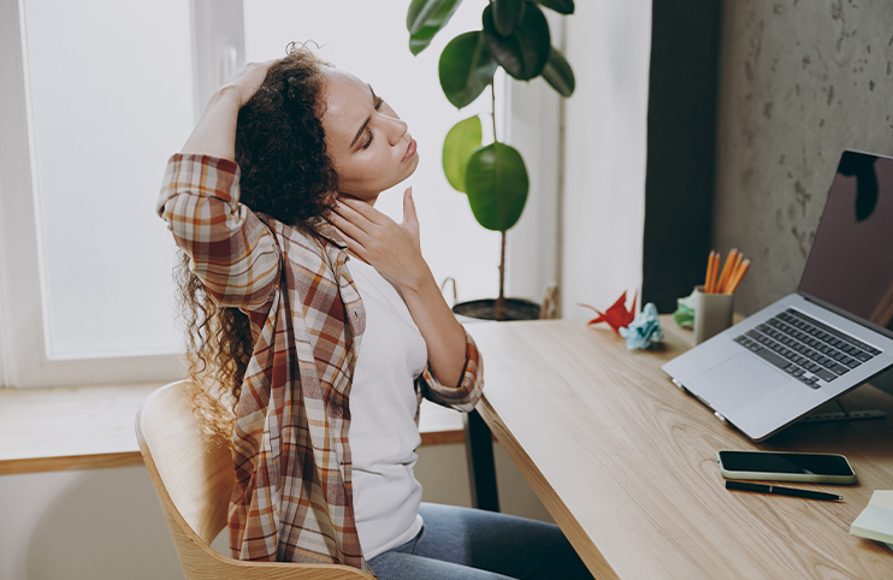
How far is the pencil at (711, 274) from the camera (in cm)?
129.4
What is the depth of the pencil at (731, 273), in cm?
129.5
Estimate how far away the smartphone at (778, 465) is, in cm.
82.0
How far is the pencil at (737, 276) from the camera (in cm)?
127.5
